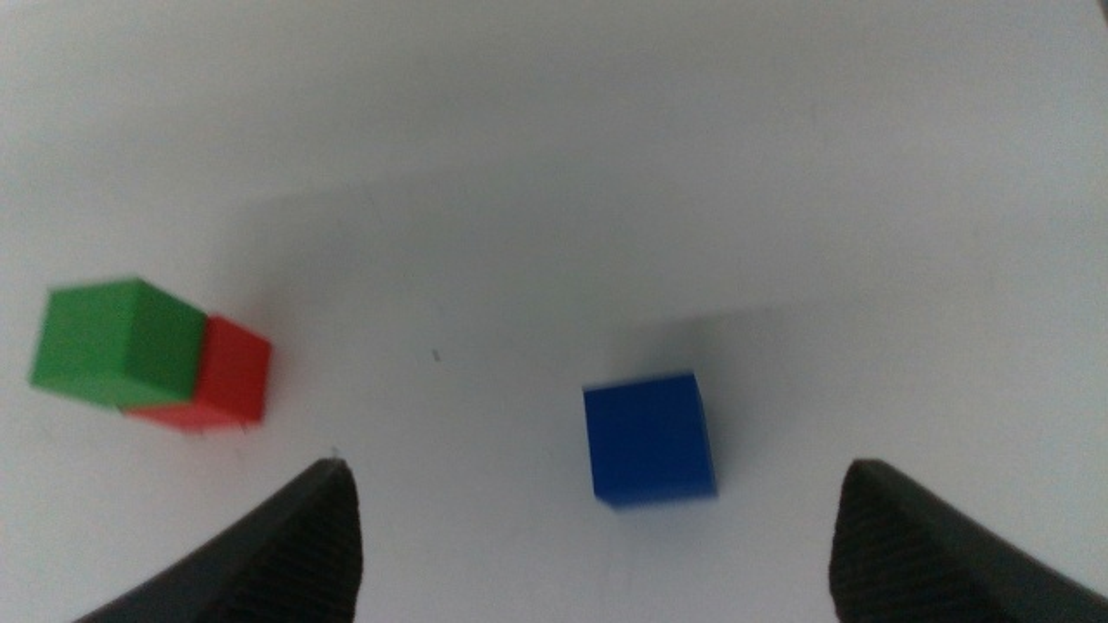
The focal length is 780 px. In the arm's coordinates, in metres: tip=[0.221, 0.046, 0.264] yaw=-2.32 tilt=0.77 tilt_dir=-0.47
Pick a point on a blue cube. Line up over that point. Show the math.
Blue cube: at (644, 414)
Where the gripper would land: (720, 588)
Offset right in the image ≈ -0.022 m
Offset up in the image ≈ 0.066 m
Image right, in the arm's axes = (cos(yaw), sin(yaw)) = (cos(-2.32), sin(-2.32)) = (-0.681, -0.732)
Image up, in the arm's axes = (-sin(yaw), cos(yaw)) = (0.732, -0.681)
Move = offset right × image right + offset up × image up = -0.022 × (-0.681, -0.732) + 0.066 × (0.732, -0.681) = (0.063, -0.029) m
Target = tip + move = (0.221, 0.046) + (0.063, -0.029) = (0.284, 0.017) m
Length of the move = √(0.063² + (-0.029)²) = 0.069 m
Already lined up (within 0.02 m)? 0.069 ≥ 0.02, so no
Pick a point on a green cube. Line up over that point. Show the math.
Green cube: at (116, 360)
Where the gripper would land: (720, 588)
Offset right in the image ≈ -0.250 m
Offset up in the image ≈ 0.091 m
Image right, in the arm's axes = (cos(yaw), sin(yaw)) = (cos(-2.32), sin(-2.32)) = (-0.681, -0.732)
Image up, in the arm's axes = (-sin(yaw), cos(yaw)) = (0.732, -0.681)
Move = offset right × image right + offset up × image up = -0.250 × (-0.681, -0.732) + 0.091 × (0.732, -0.681) = (0.237, 0.121) m
Target = tip + move = (0.221, 0.046) + (0.237, 0.121) = (0.458, 0.167) m
Length of the move = √(0.237² + 0.121²) = 0.266 m
Already lined up (within 0.02 m)? 0.266 ≥ 0.02, so no
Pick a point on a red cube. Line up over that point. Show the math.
Red cube: at (229, 397)
Where the gripper would land: (720, 588)
Offset right in the image ≈ -0.243 m
Offset up in the image ≈ 0.092 m
Image right, in the arm's axes = (cos(yaw), sin(yaw)) = (cos(-2.32), sin(-2.32)) = (-0.681, -0.732)
Image up, in the arm's axes = (-sin(yaw), cos(yaw)) = (0.732, -0.681)
Move = offset right × image right + offset up × image up = -0.243 × (-0.681, -0.732) + 0.092 × (0.732, -0.681) = (0.233, 0.115) m
Target = tip + move = (0.221, 0.046) + (0.233, 0.115) = (0.454, 0.161) m
Length of the move = √(0.233² + 0.115²) = 0.260 m
Already lined up (within 0.02 m)? 0.260 ≥ 0.02, so no
